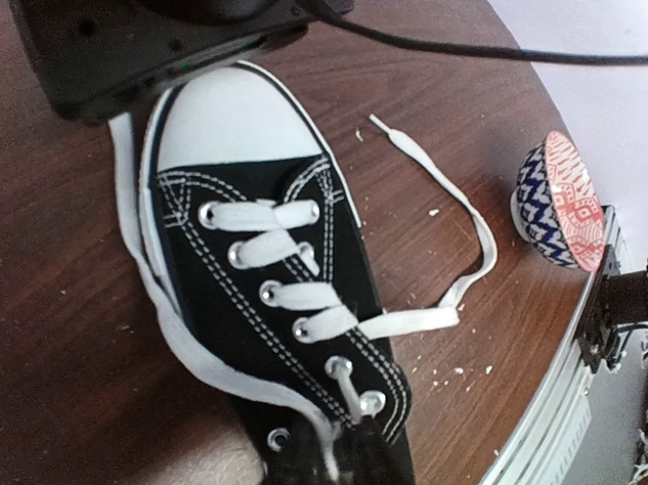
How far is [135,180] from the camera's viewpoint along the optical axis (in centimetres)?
13.0

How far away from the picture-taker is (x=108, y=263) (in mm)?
124

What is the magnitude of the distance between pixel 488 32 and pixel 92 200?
448 mm

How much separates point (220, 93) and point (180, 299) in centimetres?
7.8

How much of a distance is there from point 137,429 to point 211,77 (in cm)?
14.6

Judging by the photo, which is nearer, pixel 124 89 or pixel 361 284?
pixel 124 89

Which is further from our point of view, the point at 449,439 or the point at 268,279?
the point at 449,439

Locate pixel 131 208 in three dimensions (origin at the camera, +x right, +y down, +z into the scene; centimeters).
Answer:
(-8.0, -1.5, 12.7)

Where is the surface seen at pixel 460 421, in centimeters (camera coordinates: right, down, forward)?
(8.8, 11.5, 19.0)

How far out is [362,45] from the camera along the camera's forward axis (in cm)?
22.2

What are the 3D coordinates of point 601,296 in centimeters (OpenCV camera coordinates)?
(32.8, 6.1, 31.3)

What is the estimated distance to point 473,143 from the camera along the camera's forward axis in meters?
0.256

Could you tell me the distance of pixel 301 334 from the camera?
4.26 inches

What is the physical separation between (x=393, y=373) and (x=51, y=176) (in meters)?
0.162

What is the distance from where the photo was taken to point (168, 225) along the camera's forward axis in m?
0.109

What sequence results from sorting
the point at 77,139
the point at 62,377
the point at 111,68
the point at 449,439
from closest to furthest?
the point at 111,68 → the point at 62,377 → the point at 77,139 → the point at 449,439

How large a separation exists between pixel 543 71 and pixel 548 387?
424mm

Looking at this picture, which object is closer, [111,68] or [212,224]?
[111,68]

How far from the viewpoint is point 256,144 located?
0.124 metres

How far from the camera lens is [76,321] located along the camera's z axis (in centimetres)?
11.2

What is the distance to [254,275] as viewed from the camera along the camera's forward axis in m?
0.111

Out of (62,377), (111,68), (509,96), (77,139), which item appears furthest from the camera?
(509,96)

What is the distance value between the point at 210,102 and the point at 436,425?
0.681ft
